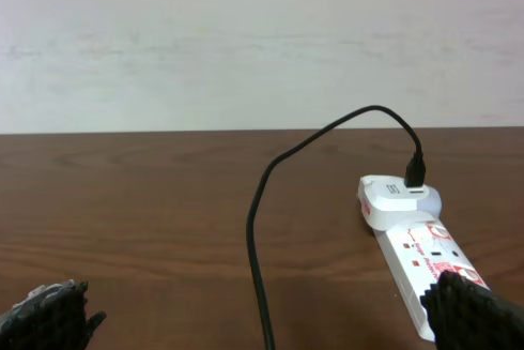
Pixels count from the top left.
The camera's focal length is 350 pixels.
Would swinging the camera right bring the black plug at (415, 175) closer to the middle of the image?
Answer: yes
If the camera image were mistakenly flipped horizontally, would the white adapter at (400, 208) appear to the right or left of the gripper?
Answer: left
